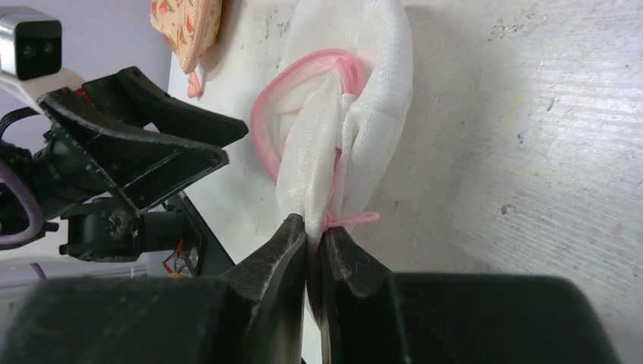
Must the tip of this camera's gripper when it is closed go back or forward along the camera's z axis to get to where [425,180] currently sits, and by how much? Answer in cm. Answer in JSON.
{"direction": "forward", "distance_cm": 2.9}

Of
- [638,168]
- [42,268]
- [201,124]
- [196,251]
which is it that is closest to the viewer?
[638,168]

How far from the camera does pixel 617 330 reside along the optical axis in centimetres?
11.4

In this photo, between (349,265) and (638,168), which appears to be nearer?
(349,265)

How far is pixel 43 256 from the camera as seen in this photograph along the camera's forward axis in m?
0.411

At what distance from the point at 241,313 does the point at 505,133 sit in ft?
0.472

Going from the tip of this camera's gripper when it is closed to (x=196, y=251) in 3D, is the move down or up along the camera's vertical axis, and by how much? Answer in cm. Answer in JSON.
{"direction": "down", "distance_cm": 8.1}

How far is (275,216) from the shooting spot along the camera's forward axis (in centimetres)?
30.6

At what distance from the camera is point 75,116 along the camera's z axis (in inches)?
8.40

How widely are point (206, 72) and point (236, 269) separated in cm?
45.9

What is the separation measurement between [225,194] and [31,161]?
0.614 ft

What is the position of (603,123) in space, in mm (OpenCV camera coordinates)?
(104, -21, 118)

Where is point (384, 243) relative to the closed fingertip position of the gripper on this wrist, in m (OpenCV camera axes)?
(0.043, 0.019, 0.051)

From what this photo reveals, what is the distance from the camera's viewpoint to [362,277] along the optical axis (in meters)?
0.078

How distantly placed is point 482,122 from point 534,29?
1.67 inches

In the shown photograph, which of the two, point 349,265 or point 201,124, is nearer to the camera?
point 349,265

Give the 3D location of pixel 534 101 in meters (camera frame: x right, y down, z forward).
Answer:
(0.090, -0.033, 0.137)

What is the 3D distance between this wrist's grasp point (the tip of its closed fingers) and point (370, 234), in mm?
72

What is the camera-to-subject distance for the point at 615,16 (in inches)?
4.61

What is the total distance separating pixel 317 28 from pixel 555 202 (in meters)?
0.171

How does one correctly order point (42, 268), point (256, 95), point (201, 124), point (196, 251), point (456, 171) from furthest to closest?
point (42, 268)
point (196, 251)
point (256, 95)
point (201, 124)
point (456, 171)

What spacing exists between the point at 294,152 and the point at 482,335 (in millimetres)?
137

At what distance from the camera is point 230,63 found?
1.332 ft

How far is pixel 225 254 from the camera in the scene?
0.404 meters

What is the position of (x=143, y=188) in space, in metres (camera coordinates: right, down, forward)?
(-0.132, 0.005, 0.246)

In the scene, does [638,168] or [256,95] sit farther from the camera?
[256,95]

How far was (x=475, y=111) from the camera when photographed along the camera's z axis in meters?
0.157
